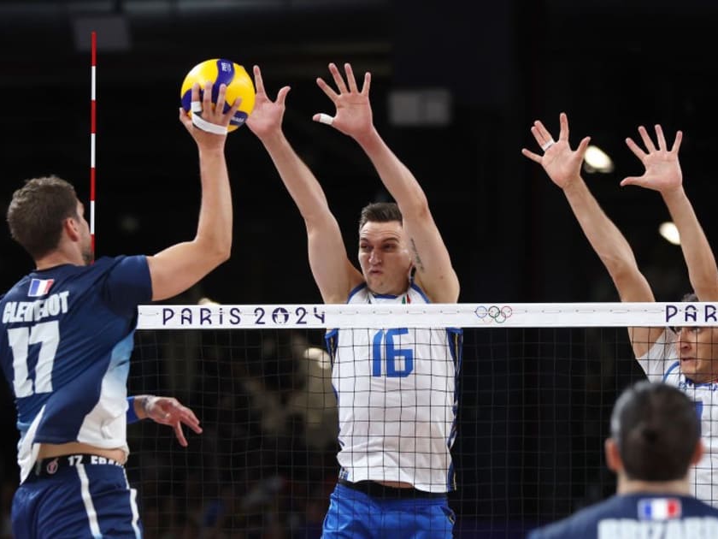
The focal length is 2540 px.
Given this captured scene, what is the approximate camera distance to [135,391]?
1073 inches

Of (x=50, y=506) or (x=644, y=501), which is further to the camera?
(x=50, y=506)

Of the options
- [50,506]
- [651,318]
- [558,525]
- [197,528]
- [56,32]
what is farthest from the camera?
[56,32]

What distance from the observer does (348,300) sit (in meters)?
15.1

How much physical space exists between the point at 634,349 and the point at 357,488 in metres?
2.17

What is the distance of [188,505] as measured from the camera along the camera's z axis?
2810cm

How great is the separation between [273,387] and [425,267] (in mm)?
16070

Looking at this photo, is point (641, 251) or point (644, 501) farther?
point (641, 251)

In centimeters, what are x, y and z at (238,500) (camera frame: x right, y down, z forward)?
(-134, 255, 2808)

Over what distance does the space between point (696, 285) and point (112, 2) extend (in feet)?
55.9

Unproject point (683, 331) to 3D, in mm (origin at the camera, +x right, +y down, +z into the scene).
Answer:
(1831, 350, 14335)

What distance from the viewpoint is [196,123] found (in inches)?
434

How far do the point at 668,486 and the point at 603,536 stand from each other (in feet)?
0.95

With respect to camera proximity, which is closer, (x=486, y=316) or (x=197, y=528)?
(x=486, y=316)

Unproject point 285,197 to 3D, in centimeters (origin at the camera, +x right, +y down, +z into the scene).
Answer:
(-91, -90, 3147)

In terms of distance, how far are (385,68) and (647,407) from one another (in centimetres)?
2202

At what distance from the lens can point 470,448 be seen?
28.0m

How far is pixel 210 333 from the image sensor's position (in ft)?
100

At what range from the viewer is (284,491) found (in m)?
27.7

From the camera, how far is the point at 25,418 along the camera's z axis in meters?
11.0

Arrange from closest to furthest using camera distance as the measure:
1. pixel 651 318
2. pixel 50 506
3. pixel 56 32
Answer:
pixel 50 506, pixel 651 318, pixel 56 32

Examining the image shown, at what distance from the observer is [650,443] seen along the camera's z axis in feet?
24.7

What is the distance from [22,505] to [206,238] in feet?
4.51
